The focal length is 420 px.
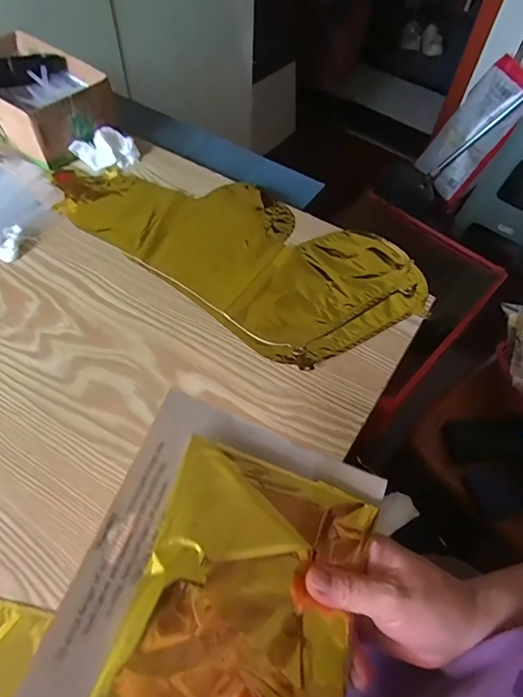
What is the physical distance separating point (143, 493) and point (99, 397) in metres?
0.181

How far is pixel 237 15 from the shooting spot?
1.179 metres

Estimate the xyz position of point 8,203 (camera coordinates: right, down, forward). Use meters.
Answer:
(-0.307, -0.174, 0.550)

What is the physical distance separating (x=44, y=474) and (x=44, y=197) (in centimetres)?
36.8

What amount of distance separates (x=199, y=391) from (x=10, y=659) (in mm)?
234

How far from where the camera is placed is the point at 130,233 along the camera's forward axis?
0.528 metres

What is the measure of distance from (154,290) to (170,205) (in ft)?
0.445

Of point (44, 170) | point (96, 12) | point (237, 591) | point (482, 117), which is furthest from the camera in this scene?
point (482, 117)

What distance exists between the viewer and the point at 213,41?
3.887ft

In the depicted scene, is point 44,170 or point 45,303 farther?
point 44,170

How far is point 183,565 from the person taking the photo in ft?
0.719

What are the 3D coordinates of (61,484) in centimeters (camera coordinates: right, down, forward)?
(-16.2, 11.2, 34.2)

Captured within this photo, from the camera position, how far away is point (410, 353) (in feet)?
2.680

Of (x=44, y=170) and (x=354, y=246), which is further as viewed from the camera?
(x=44, y=170)

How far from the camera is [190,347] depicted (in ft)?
1.400

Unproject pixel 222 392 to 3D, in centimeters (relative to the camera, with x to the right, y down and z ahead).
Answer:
(-3.6, 4.3, 39.6)

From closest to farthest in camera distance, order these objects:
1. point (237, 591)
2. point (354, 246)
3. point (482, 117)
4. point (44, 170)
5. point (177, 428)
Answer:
point (237, 591) → point (177, 428) → point (354, 246) → point (44, 170) → point (482, 117)

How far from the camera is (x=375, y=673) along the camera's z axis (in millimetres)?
273

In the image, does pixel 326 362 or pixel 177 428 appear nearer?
pixel 177 428

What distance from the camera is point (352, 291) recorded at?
1.548 ft

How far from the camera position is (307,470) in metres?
0.282

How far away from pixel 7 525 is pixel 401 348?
0.383 metres

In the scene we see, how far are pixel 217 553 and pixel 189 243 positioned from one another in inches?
15.39
